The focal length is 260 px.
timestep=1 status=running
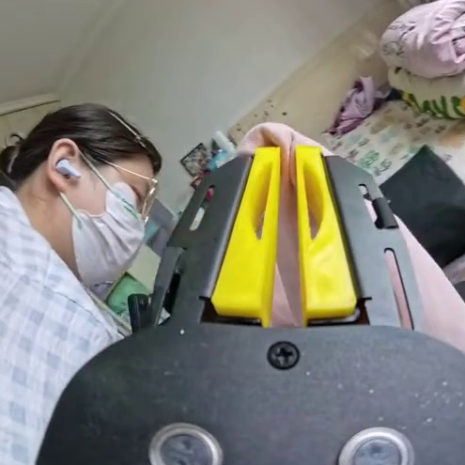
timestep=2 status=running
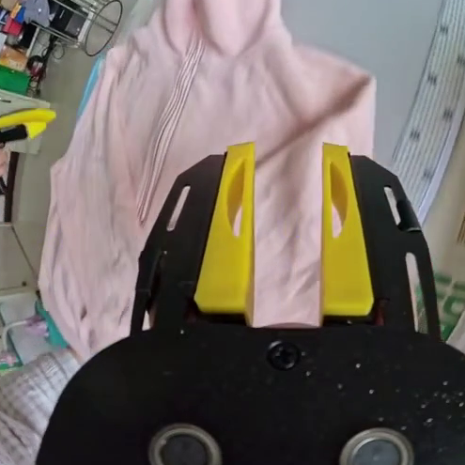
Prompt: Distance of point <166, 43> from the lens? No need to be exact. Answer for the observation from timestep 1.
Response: 2.0 m

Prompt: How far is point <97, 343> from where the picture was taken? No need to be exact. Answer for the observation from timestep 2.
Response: 0.4 m

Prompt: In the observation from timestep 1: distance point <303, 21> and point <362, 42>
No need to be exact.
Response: 0.5 m

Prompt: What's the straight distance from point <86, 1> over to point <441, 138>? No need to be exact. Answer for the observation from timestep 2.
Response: 1.9 m

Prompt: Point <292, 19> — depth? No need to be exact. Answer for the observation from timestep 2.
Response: 0.2 m

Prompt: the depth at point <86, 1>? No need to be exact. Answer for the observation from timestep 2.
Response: 1.1 m

